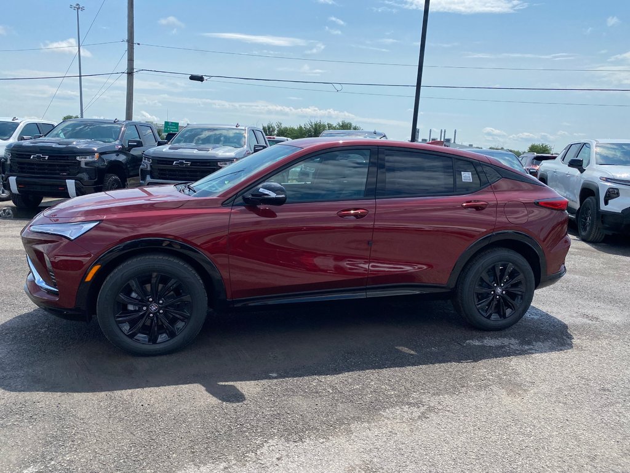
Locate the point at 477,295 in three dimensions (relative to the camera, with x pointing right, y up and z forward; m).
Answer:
(1.47, -0.54, 5.05)

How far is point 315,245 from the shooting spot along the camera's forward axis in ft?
14.7

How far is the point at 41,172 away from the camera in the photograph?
34.5ft

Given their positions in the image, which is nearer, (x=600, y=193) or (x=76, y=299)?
(x=76, y=299)

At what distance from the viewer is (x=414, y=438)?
10.8ft

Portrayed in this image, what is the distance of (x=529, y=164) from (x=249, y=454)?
1903 cm

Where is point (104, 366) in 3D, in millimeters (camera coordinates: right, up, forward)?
(-1540, -951, 4078)

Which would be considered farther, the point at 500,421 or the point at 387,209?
the point at 387,209

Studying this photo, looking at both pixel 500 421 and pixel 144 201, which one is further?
pixel 144 201

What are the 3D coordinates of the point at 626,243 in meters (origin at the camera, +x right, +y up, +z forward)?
(5.94, -0.14, 10.66)

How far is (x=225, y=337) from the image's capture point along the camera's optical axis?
15.6 ft

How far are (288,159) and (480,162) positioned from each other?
182 centimetres

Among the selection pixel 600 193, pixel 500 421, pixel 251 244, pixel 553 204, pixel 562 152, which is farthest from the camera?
pixel 562 152

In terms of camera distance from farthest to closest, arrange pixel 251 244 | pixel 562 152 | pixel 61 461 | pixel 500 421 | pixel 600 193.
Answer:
1. pixel 562 152
2. pixel 600 193
3. pixel 251 244
4. pixel 500 421
5. pixel 61 461

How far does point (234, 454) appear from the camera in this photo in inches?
120

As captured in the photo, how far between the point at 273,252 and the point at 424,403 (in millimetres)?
1591

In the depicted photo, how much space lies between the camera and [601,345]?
16.2 ft

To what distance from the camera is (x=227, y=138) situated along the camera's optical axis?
11625 mm

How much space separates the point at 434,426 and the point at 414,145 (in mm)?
2493

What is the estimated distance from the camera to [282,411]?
3.55 metres

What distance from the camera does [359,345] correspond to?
4707mm

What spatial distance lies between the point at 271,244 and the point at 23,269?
151 inches

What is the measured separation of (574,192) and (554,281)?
6642 mm
